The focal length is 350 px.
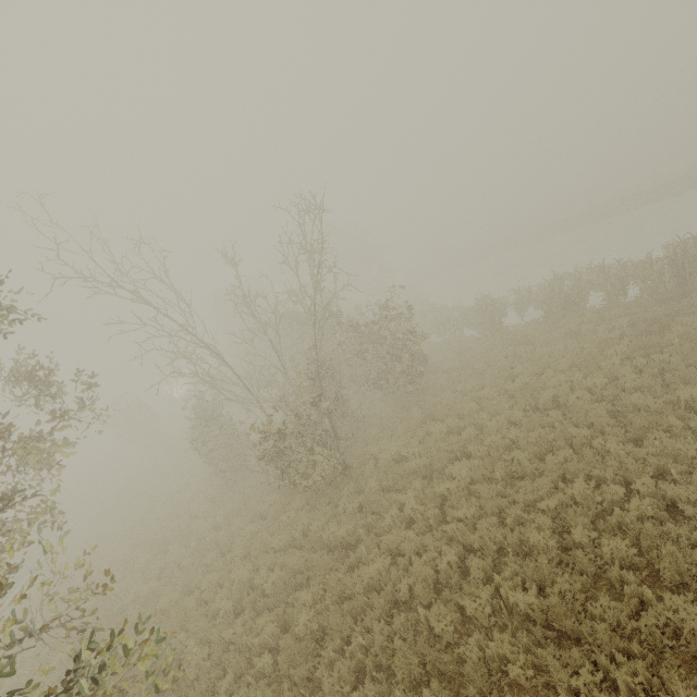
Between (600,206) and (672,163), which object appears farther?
(672,163)

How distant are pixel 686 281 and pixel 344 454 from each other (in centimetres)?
1526

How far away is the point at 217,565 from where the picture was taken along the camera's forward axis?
10.9m

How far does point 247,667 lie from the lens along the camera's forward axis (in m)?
7.60

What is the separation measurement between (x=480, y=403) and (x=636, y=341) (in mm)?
5415

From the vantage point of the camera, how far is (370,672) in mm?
6457

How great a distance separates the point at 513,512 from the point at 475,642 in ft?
9.20

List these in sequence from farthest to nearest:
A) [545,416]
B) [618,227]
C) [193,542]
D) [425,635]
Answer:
[618,227], [193,542], [545,416], [425,635]

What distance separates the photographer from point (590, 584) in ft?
20.1

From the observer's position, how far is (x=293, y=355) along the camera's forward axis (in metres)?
14.9

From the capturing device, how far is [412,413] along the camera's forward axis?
1504 cm

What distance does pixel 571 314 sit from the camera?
16203 millimetres

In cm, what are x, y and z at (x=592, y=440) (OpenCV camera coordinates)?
(601, 226, 857)

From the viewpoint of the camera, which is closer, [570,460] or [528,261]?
[570,460]

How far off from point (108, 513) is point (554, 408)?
24.8 metres

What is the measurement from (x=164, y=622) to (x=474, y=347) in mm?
16269

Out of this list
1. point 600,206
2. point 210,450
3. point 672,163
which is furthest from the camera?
point 672,163

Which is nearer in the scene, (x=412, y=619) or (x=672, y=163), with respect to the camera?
(x=412, y=619)

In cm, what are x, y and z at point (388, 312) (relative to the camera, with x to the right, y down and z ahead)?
(182, -167, 1598)
